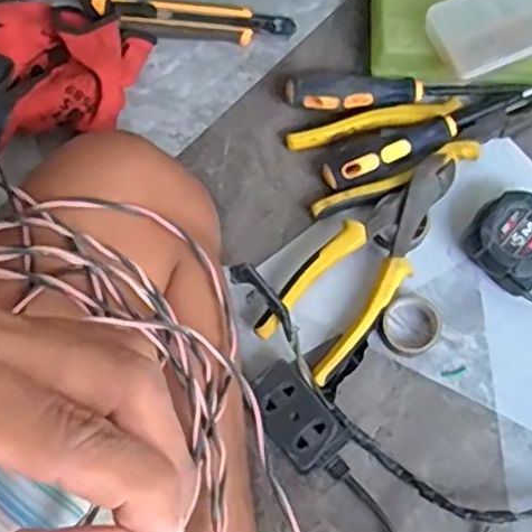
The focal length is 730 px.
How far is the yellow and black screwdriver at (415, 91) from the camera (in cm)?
60.3
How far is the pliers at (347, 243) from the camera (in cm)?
55.8
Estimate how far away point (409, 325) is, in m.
0.541
